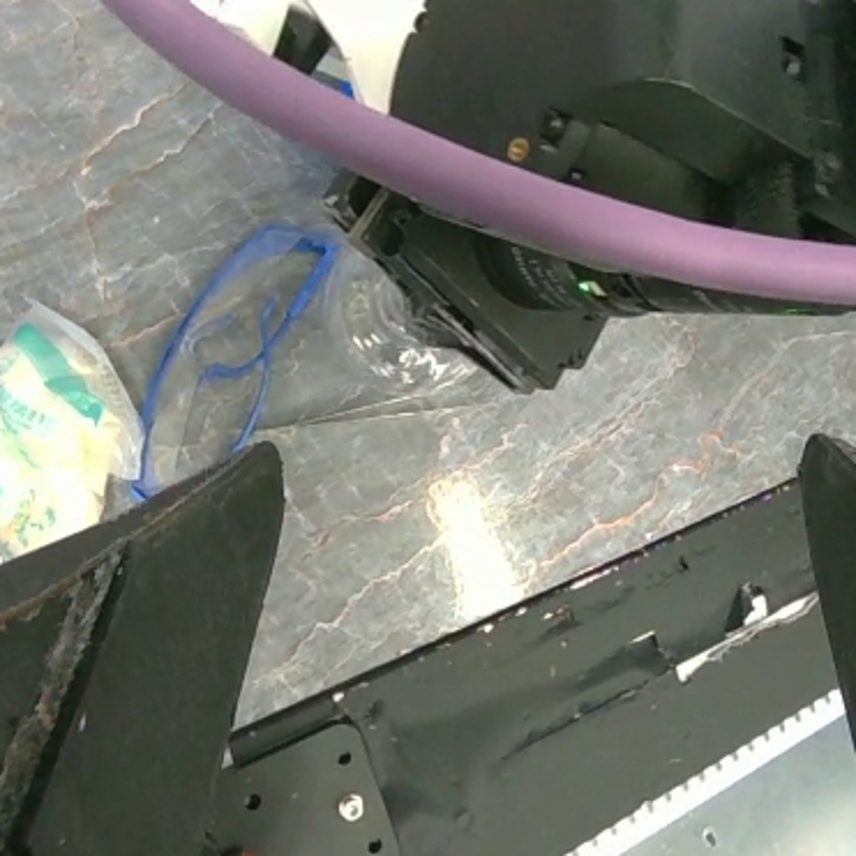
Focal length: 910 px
Prompt: Measured only along the gripper's pointing direction, how far away from the fingertips is the small packet (centimetres)? No need to be exact. Leave out the unit.
Response: 10

Prompt: The small packet on the left side of the tool? Reply YES or NO.
Response: YES

